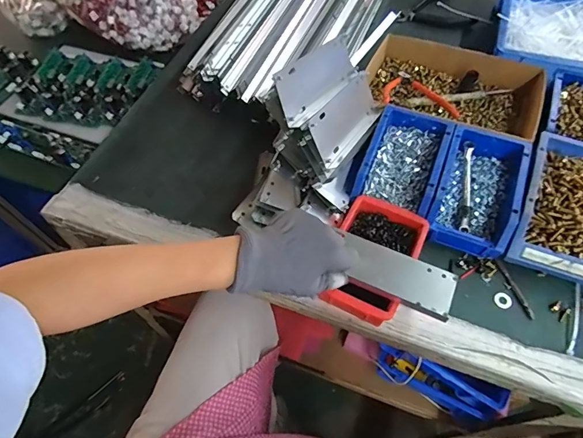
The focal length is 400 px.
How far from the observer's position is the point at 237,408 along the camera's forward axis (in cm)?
57.3

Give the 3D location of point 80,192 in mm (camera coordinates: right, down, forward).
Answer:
(-317, -40, 597)

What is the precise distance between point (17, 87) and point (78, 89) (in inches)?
5.49

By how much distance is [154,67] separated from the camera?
2.694 ft

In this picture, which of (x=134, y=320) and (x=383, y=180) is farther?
(x=134, y=320)

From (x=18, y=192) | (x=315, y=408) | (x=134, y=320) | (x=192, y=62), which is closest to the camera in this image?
(x=192, y=62)

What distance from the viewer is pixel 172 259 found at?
1.154 feet

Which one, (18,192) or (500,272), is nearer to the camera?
(500,272)

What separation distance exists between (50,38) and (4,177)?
380 millimetres

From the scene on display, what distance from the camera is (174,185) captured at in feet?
2.009

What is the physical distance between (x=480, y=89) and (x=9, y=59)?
95.5 centimetres

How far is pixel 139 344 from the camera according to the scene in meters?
1.233

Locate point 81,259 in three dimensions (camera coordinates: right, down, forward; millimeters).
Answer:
(-182, 35, 345)

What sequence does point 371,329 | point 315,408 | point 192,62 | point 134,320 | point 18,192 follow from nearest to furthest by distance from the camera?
point 371,329 → point 192,62 → point 18,192 → point 315,408 → point 134,320

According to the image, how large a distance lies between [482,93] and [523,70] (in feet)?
0.225

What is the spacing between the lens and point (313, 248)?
381mm

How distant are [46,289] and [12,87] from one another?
68.8 centimetres

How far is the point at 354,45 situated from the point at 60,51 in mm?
627

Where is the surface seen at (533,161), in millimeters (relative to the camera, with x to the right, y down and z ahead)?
(316, -76, 520)

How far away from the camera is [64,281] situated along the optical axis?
335 millimetres

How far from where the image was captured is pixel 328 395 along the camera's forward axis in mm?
1124

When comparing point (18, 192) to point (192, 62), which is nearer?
point (192, 62)

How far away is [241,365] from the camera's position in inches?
23.99
